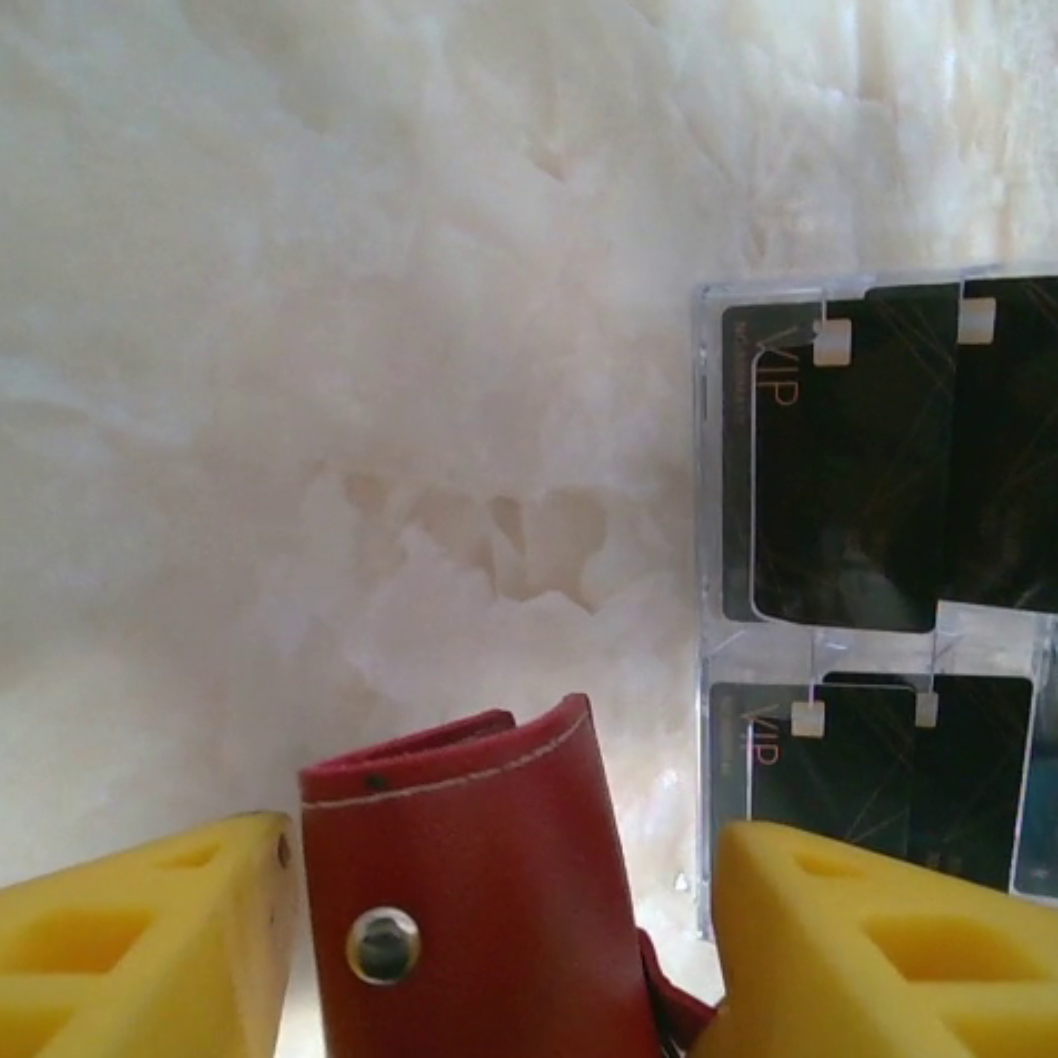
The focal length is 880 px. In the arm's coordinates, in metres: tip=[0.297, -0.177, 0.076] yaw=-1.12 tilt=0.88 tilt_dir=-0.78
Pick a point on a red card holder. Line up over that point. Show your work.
Red card holder: pixel (472, 890)
Where the gripper would land: (501, 856)
Error right in the image: about -0.004 m
Error up in the image: about -0.003 m
Image right, in the arm's axes = (cos(yaw), sin(yaw)) = (cos(-1.12), sin(-1.12)) = (0.436, -0.900)
Image up, in the arm's axes = (-sin(yaw), cos(yaw)) = (0.900, 0.436)
Move = error right * image right + error up * image up = -0.004 * (0.436, -0.900) + (-0.003) * (0.900, 0.436) = (-0.004, 0.002) m
New position = tip + move = (0.297, -0.177) + (-0.004, 0.002) = (0.293, -0.175) m
Distance to move = sqrt((-0.004)^2 + 0.002^2) = 0.004 m
Lined up to begin with (within 0.02 m)? 0.004 < 0.02, so yes
